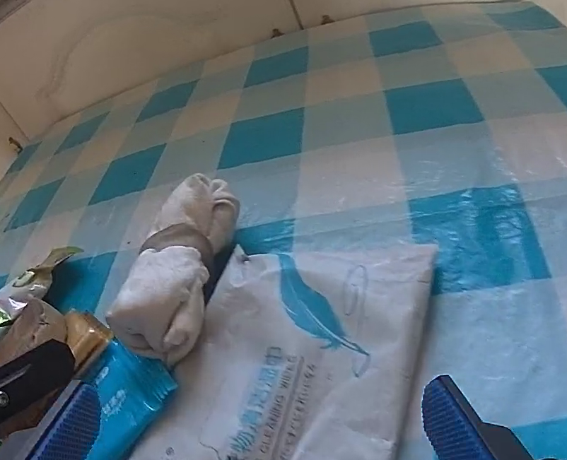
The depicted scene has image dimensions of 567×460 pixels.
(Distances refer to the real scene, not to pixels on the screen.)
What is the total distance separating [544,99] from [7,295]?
0.34m

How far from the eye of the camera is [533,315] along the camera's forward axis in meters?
0.14

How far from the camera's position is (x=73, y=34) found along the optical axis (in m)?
0.42

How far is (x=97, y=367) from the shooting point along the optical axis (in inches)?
6.79

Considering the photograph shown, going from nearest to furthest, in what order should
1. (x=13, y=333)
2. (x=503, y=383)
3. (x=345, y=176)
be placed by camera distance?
(x=503, y=383) < (x=13, y=333) < (x=345, y=176)

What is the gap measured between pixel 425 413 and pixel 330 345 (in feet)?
0.15

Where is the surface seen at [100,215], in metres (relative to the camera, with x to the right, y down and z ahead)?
(-0.129, -0.012, 0.289)

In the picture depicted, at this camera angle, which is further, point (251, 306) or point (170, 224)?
point (170, 224)

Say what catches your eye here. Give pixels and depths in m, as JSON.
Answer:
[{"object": "blue-and-white checked tablecloth", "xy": [545, 166], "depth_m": 0.189}, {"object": "grey-white wipes pack", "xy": [319, 334], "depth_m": 0.149}]

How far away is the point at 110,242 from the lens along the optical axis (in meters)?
0.26

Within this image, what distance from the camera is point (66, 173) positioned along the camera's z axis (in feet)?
1.21

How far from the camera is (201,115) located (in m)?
0.34

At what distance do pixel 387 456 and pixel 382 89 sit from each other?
0.782 feet

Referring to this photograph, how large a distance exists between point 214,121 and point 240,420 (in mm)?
245

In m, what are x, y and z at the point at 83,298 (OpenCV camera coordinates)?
(-0.116, 0.038, 0.232)

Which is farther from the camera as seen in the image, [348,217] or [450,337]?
[348,217]

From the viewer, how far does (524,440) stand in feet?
0.37

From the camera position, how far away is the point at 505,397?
0.411 feet
